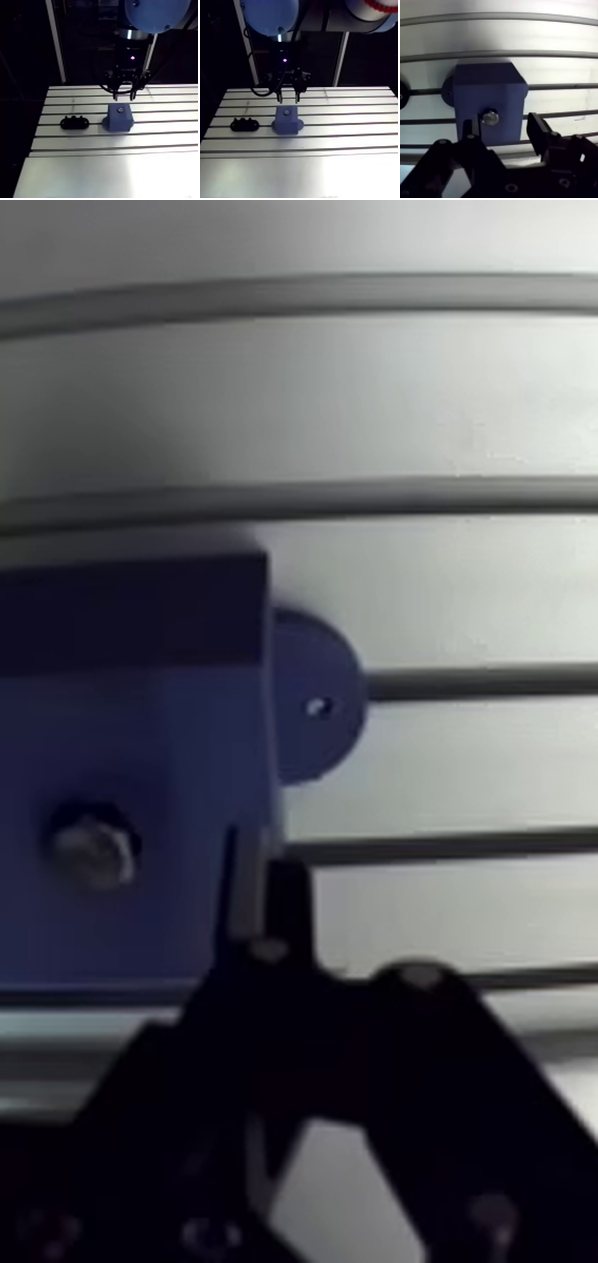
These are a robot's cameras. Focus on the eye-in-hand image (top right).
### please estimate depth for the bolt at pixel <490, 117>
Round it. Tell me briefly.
Relative to the camera, the bolt at pixel <490, 117> sits at a depth of 0.21m.

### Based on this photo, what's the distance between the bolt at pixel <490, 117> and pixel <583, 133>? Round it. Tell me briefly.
Between the bolt at pixel <490, 117> and pixel <583, 133>, the distance is 0.22m.

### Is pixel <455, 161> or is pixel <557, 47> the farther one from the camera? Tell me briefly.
Between pixel <557, 47> and pixel <455, 161>, the one that lies farther from the camera is pixel <557, 47>.

